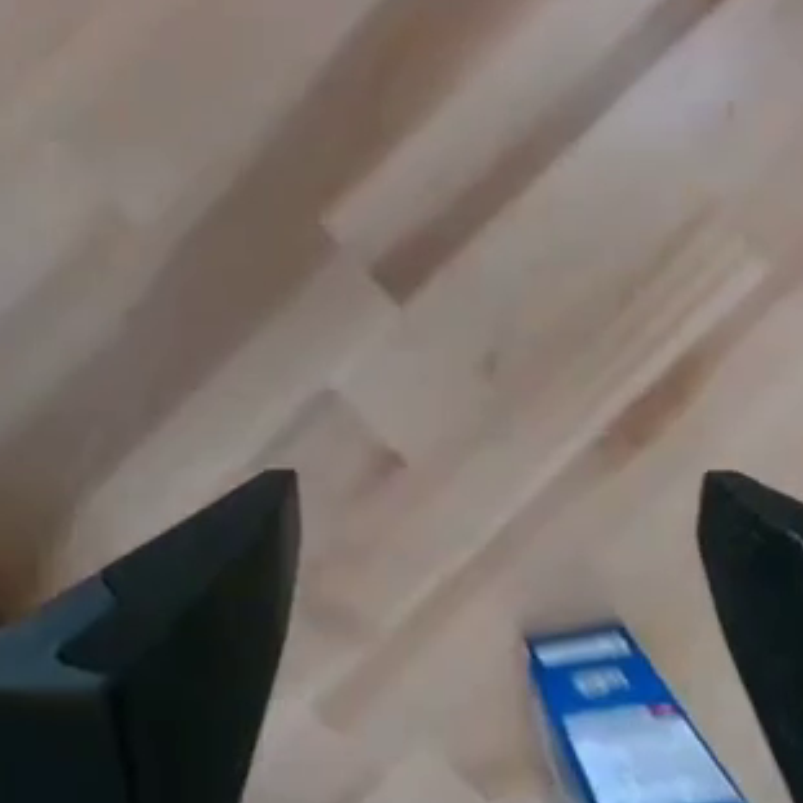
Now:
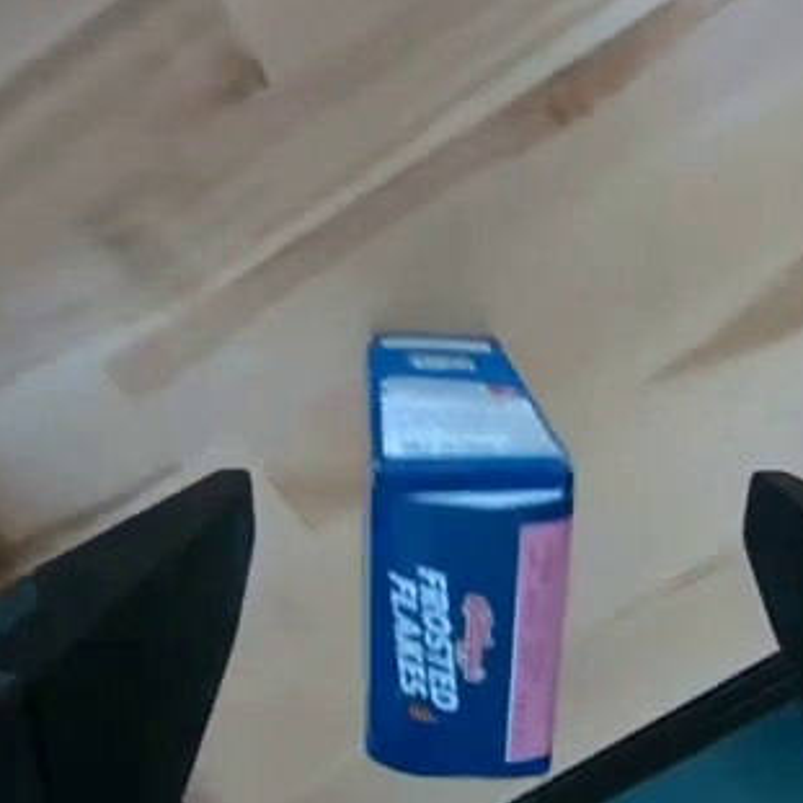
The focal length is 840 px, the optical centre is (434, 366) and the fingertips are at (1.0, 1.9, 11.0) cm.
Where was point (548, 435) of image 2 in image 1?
[718, 767]
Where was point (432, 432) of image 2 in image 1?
[631, 790]
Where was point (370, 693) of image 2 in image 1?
out of view
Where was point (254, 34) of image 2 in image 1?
[389, 431]
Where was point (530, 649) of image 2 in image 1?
out of view
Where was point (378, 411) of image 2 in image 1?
[571, 752]
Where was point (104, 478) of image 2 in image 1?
[321, 796]
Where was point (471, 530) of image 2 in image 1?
out of view
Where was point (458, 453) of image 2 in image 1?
out of view
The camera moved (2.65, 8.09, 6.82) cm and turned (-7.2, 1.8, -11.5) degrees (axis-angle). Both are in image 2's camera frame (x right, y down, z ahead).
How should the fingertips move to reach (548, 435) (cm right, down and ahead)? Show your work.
In image 1: (718, 767)
Lens distortion: small
Without the rotation = (718, 767) rotated by (7.2, -1.8, 11.5) degrees = (605, 684)
Disparity in y = 684 - 435 = 249 px
Pixels from centre = 684 - 366 = 318 px
Depth = (focal length * move down - pixels from centre * move ahead) / disparity = (840 * 8.09 - 318 * 6.82) / 249 = (6795.6 - 2168.76) / 249 = 4626.84 / 249 = 18.6 cm
Right of the camera = (x - centre x) * depth / focal length = (548 - 434) * 18.6 / 840 = 2.5 cm
Down from the camera = (y - centre y) * depth / focal length = (435 - 366) * 18.6 / 840 = 1.5 cm
From the fingertips = (right, down, depth) - fingertips = (2.5, 1.5, 18.6) - (1.0, 1.9, 11.0) = (1.5, -0.4, 7.6) cm
If I closed now, would that point be between the fingertips? no
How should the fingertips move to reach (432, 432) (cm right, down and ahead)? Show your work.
In image 1: (631, 790)
Lens distortion: small
Without the rotation = (631, 790) rotated by (7.2, -1.8, 11.5) degrees = (521, 689)
Disparity in y = 689 - 432 = 257 px
Pixels from centre = 689 - 366 = 323 px
Depth = (focal length * move down - pixels from centre * move ahead) / disparity = (840 * 8.09 - 323 * 6.82) / 257 = (6795.6 - 2202.86) / 257 = 4592.74 / 257 = 17.9 cm
Right of the camera = (x - centre x) * depth / focal length = (432 - 434) * 17.9 / 840 = 0.0 cm
Down from the camera = (y - centre y) * depth / focal length = (432 - 366) * 17.9 / 840 = 1.4 cm
From the fingertips = (right, down, depth) - fingertips = (0.0, 1.4, 17.9) - (1.0, 1.9, 11.0) = (-1.0, -0.5, 6.9) cm
If I closed now, would that point be between the fingertips? no
